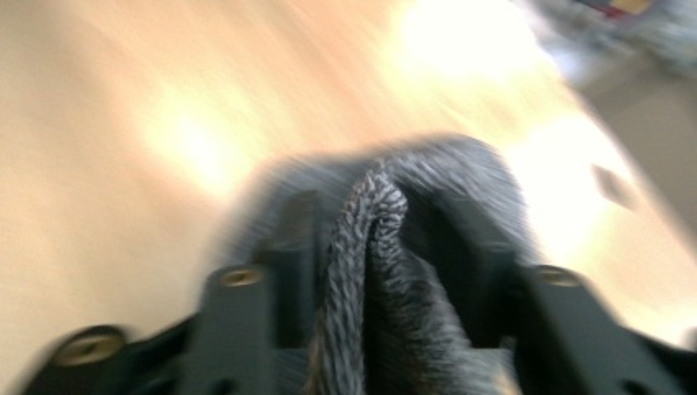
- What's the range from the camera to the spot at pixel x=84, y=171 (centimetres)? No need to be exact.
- 14 centimetres
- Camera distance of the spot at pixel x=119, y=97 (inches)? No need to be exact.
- 6 inches
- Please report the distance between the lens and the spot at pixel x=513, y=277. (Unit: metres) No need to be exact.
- 0.07 metres
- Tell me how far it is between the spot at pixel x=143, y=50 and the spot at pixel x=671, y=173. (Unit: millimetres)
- 1640 millimetres
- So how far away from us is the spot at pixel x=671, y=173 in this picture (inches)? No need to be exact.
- 49 inches
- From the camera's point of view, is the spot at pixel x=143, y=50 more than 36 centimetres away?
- no
